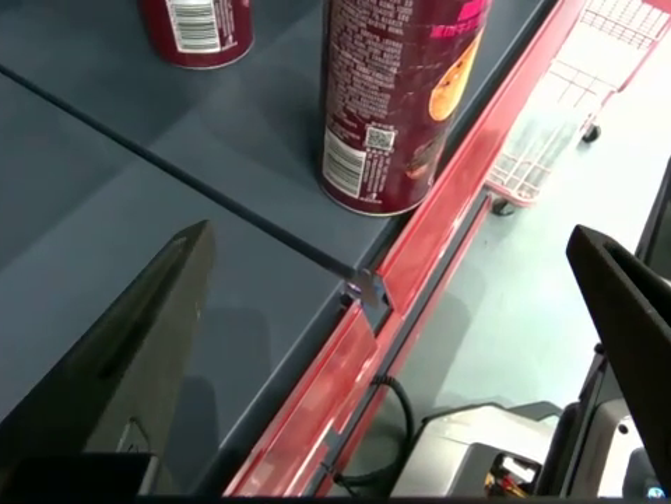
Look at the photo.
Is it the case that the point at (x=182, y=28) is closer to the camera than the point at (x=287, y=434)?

No

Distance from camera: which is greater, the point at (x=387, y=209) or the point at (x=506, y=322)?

The point at (x=506, y=322)

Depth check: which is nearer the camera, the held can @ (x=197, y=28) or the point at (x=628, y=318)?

The point at (x=628, y=318)

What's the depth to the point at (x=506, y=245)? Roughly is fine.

138 centimetres

